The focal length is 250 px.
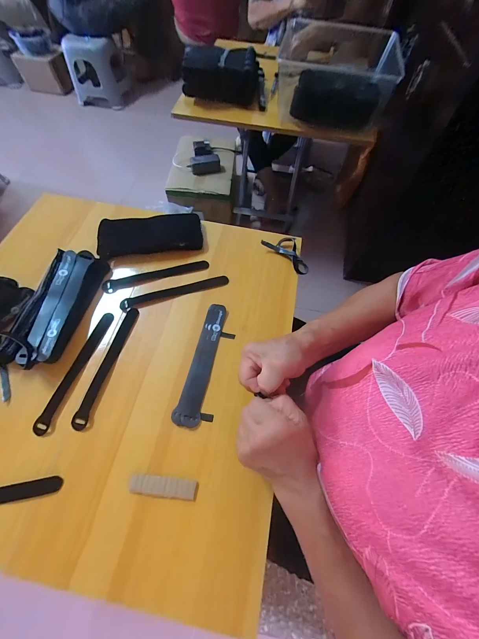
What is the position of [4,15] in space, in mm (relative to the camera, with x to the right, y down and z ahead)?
(-1543, -1992, 1609)

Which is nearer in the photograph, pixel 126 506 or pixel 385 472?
pixel 385 472

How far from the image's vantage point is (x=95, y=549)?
0.280m

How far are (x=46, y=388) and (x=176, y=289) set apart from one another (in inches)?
9.97

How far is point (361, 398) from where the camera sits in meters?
0.243

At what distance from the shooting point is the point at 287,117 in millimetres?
741

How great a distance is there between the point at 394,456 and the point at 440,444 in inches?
1.50

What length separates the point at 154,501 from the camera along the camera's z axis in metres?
0.312

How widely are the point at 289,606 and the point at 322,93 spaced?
4.232 feet

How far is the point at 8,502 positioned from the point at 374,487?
16.73 inches

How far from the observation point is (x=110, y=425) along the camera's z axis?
0.354 metres

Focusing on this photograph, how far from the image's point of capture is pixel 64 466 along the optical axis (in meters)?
0.327

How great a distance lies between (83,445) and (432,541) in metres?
0.388

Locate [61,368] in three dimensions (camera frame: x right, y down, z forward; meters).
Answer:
(-0.284, 0.078, 0.390)

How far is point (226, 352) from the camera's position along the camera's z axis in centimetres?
40.5

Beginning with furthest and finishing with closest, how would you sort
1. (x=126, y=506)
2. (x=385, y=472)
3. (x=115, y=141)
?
(x=115, y=141) → (x=126, y=506) → (x=385, y=472)

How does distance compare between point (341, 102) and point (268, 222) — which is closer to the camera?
point (341, 102)

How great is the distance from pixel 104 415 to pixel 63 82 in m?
2.505

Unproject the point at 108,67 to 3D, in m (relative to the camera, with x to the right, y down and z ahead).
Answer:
(-0.824, -1.585, 1.542)

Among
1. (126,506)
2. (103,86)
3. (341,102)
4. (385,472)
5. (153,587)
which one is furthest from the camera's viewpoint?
(103,86)

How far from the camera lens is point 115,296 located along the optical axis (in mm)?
445

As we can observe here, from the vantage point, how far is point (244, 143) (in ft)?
3.661

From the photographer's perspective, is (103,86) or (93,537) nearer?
(93,537)
